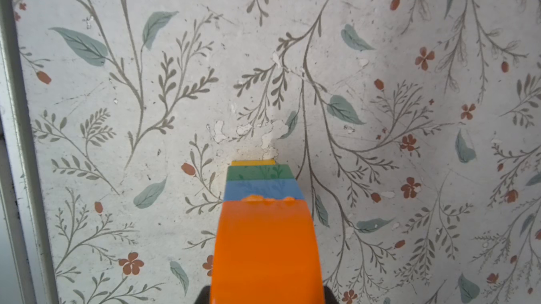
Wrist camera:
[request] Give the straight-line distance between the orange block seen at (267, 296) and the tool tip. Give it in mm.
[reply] 22 millimeters.
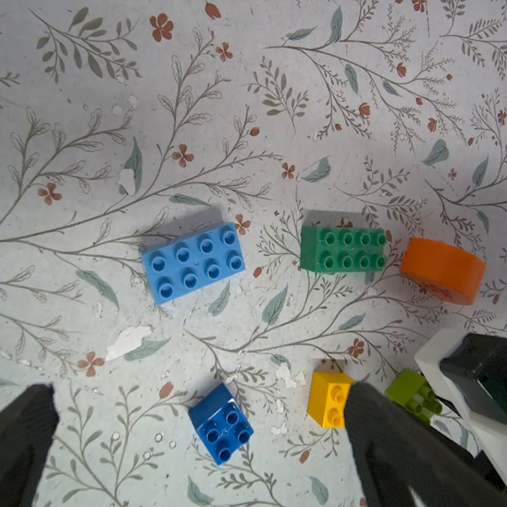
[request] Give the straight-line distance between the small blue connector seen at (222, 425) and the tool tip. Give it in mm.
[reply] 143 millimeters.
